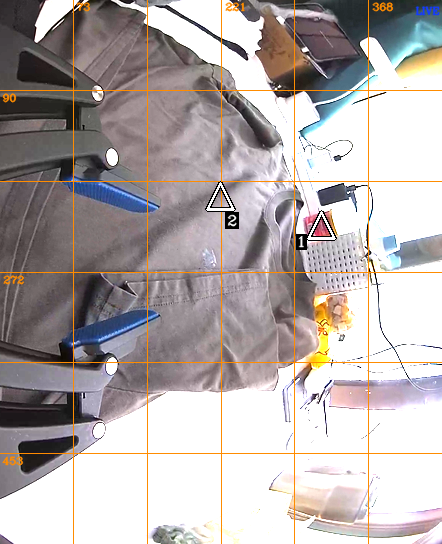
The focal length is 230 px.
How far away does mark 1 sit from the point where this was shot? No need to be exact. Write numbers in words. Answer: forty centimetres
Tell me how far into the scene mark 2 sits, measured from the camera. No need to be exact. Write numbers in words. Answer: twenty-four centimetres
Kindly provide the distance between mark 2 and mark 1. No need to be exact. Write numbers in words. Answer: twenty-five centimetres
